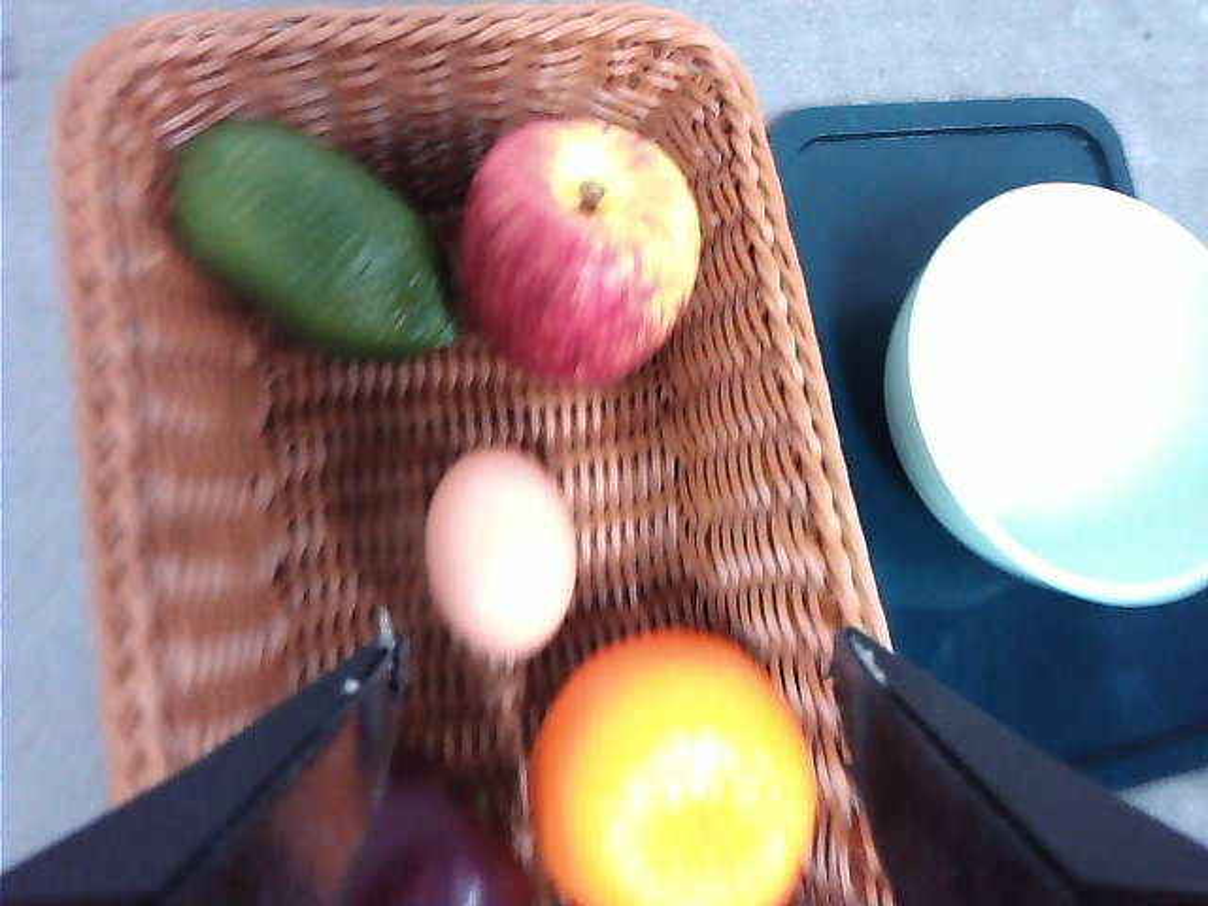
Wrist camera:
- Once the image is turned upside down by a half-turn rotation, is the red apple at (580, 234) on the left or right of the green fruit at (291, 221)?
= left
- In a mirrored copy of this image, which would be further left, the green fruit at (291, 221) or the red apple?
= the red apple
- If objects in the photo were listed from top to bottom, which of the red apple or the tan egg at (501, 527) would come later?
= the tan egg
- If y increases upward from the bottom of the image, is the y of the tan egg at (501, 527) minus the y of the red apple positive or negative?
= negative
